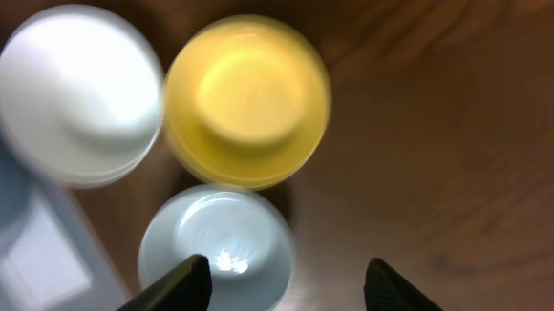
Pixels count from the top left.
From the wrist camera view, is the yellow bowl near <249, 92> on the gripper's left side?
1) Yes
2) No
1)

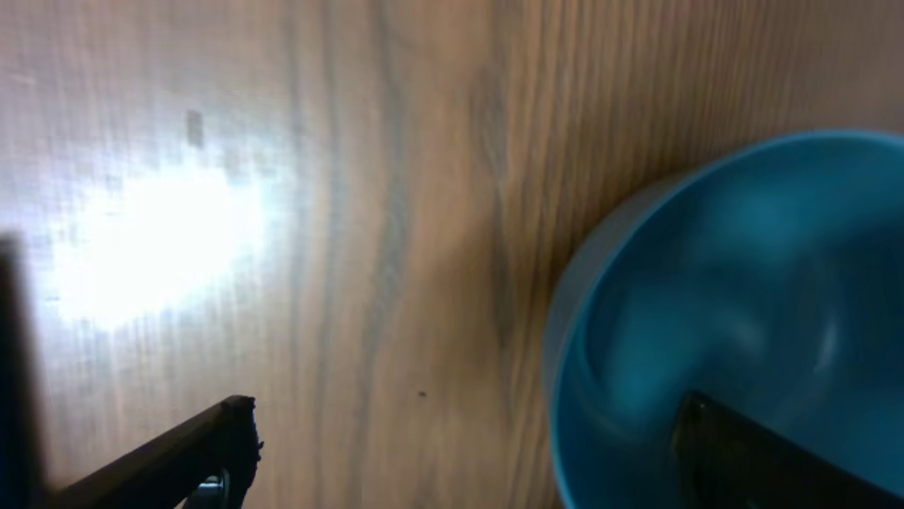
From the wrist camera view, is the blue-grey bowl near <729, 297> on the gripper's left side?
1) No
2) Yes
1)

